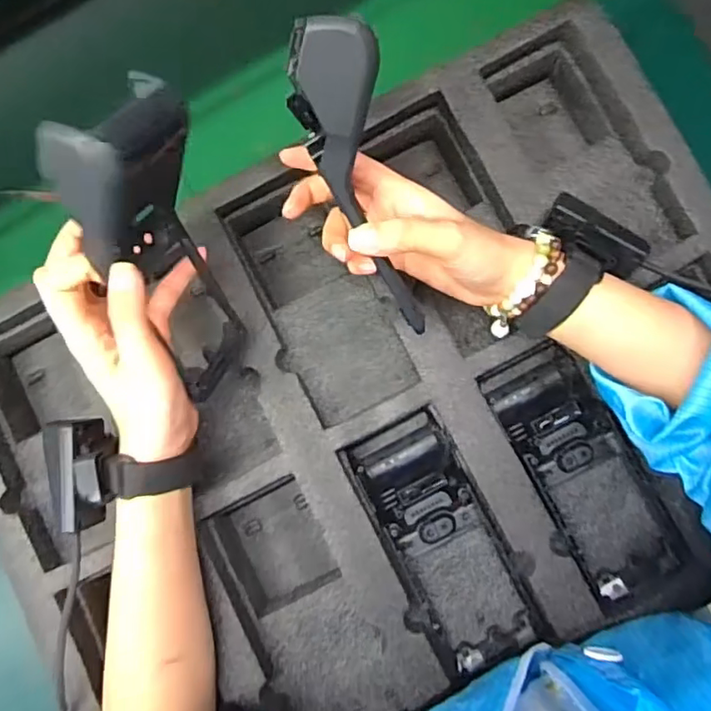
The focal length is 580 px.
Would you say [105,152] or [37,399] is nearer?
[105,152]

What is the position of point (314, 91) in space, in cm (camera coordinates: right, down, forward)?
(-2.0, -12.8, 28.4)

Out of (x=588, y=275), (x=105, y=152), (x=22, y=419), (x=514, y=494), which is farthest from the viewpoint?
(x=22, y=419)

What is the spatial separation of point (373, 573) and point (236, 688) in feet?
0.415

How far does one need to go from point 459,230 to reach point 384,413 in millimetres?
154

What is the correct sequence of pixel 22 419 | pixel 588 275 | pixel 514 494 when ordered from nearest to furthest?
pixel 588 275 < pixel 514 494 < pixel 22 419

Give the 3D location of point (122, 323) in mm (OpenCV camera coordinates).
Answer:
(-128, -18, 321)

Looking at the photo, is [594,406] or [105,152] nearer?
[105,152]

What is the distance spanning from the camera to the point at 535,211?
0.430 meters

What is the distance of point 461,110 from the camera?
1.460ft

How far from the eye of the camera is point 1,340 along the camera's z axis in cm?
47.5

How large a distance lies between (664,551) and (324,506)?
24.9 cm

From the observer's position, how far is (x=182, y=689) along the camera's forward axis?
0.385m

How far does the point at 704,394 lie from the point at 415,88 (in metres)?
0.303

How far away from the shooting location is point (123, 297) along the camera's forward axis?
0.317 metres

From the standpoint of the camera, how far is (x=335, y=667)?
0.432 meters

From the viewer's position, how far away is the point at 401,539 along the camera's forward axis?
0.436 meters

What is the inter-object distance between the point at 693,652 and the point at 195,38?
608mm

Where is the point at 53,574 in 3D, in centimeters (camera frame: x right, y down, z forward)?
(-22.3, 16.2, 43.0)

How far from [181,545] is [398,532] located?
0.155 m

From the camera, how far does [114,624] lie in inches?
14.76

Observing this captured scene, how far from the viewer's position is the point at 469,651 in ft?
1.394
